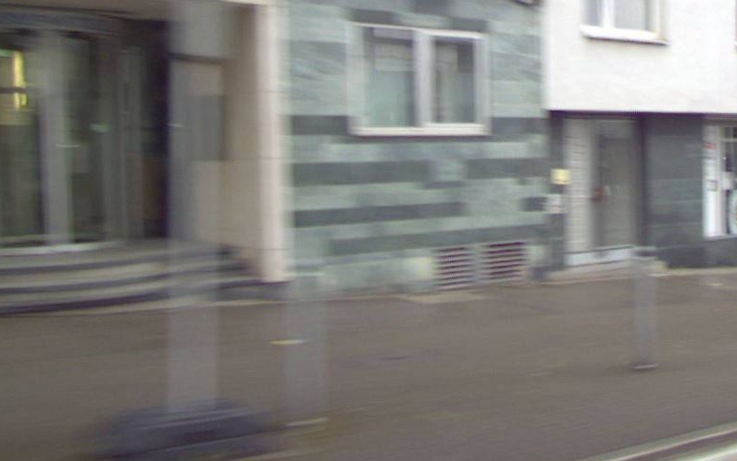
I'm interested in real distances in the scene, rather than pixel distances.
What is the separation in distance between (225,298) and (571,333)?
159 inches

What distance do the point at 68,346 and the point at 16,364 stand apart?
65 cm

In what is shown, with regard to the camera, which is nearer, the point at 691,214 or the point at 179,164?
the point at 179,164

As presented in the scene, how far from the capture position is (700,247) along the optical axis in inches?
585

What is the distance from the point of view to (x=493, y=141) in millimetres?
12188

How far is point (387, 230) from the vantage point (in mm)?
11479

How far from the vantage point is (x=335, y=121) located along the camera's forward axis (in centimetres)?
1105

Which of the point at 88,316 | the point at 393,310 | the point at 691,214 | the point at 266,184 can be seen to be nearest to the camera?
the point at 88,316

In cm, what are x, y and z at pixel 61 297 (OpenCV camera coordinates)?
(-294, 62, 976)

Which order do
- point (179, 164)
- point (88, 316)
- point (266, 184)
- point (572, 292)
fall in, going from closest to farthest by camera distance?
1. point (88, 316)
2. point (266, 184)
3. point (572, 292)
4. point (179, 164)

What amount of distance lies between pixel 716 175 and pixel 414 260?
6628 millimetres

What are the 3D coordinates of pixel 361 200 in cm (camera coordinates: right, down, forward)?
(-6, -34, 1130)

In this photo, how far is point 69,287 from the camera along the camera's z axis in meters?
9.81

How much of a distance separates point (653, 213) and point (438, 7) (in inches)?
201

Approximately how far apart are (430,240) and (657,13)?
17.3 ft

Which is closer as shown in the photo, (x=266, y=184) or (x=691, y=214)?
(x=266, y=184)

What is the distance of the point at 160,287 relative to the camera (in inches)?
399

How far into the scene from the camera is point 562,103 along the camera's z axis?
41.7 feet

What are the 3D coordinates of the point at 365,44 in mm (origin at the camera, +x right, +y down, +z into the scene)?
(-20, -2221, 11675)

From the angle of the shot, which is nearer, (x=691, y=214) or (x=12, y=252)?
(x=12, y=252)

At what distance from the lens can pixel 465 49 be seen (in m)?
12.4

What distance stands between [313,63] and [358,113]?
3.41 ft

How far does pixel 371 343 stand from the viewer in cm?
813
